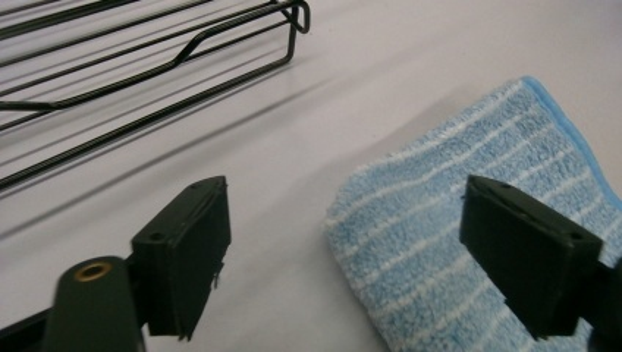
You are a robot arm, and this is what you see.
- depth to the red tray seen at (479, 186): Red tray not found.
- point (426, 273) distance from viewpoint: 0.132 m.
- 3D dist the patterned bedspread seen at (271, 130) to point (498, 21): Not in this picture.
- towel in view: Yes.
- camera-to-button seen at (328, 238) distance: Can't see any button.
